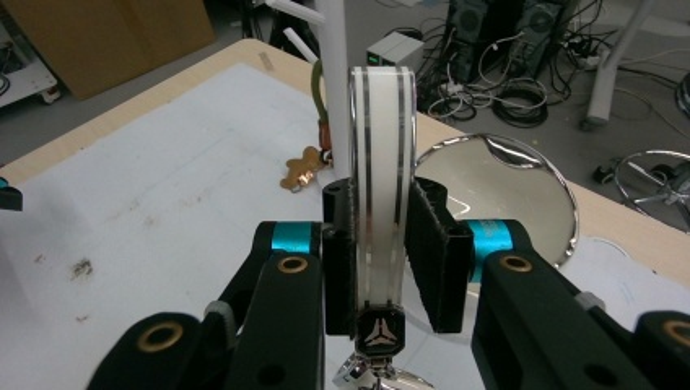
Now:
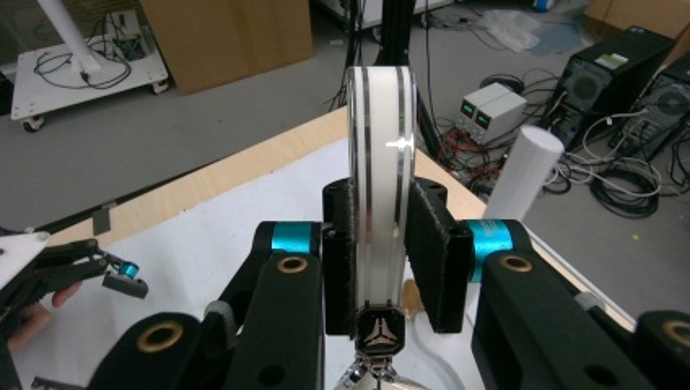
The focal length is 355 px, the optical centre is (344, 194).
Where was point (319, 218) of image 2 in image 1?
[221, 126]
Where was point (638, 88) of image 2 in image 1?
[514, 14]
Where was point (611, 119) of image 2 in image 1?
[496, 45]
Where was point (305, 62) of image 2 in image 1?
[208, 47]
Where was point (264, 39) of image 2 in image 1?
[158, 28]
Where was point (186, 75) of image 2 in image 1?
[79, 79]
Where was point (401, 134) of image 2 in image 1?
moved
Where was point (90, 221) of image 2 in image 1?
out of view
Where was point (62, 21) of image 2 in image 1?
out of view
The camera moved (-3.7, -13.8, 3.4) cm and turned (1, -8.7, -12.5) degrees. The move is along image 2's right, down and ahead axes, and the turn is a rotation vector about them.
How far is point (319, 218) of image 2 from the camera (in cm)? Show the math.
In image 1: (221, 126)
Lens distortion: small
Corrected for the turn = (221, 126) rotated by (-1, 8.7, 12.5) degrees = (295, 116)
Parallax in y = 116 − 218 = -102 px
Pixels from centre = 116 − 194 = -78 px
Depth = (focal length × move down − pixels from centre × move ahead) / parallax = (355 × (-13.8) − (-78) × 3.4) / (-102) = (-4899 − (-265.2)) / (-102) = -4633.8 / (-102) = 45.4 cm
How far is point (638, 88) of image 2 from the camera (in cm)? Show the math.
In image 1: (514, 14)
Lens distortion: small
Corrected for the turn = (514, 14) rotated by (-1, 8.7, 12.5) degrees = (623, 55)
Parallax in y = 55 − 88 = -33 px
Pixels from centre = 55 − 194 = -139 px
Depth = (focal length × move down − pixels from centre × move ahead) / parallax = (355 × (-13.8) − (-139) × 3.4) / (-33) = (-4899 − (-472.6)) / (-33) = -4426.4 / (-33) = 134.1 cm
